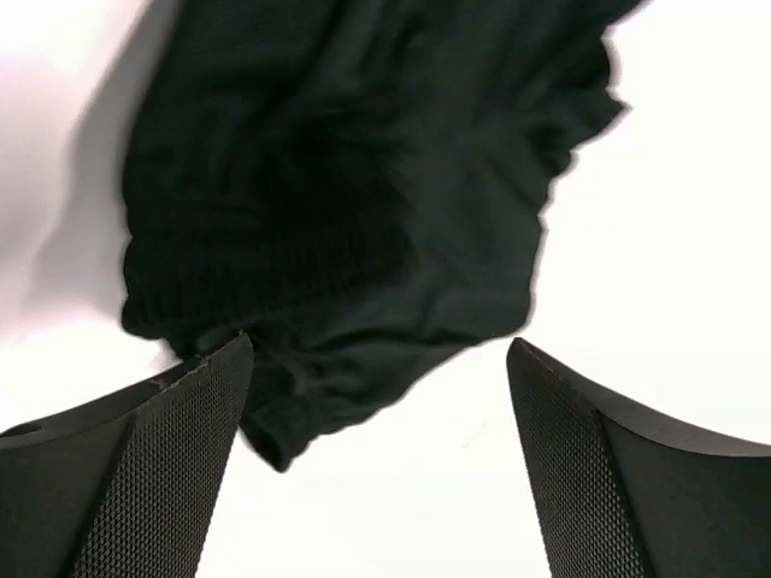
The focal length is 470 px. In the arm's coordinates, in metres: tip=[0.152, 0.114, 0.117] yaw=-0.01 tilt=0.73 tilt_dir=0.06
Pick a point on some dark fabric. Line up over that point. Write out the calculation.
Dark fabric: pixel (341, 167)
Spot straight below the gripper: (216, 192)
Offset right in the image ≈ 0.062 m
Offset up in the image ≈ -0.012 m (measured parallel to the ground, though from here the point appears above the landing spot)
Image right, in the arm's axes = (cos(yaw), sin(yaw)) = (cos(-0.01), sin(-0.01)) = (1.000, -0.010)
Image up, in the arm's axes = (-sin(yaw), cos(yaw)) = (0.010, 1.000)
Move = offset right · image right + offset up · image up = 0.062 · (1.000, -0.010) + (-0.012) · (0.010, 1.000) = (0.062, -0.013) m
Goal = tip + move = (0.152, 0.114) + (0.062, -0.013) = (0.214, 0.101) m
Distance to move = √(0.062² + (-0.013)²) = 0.063 m
Lined up to begin with (within 0.02 m)? 0.063 ≥ 0.02, so no
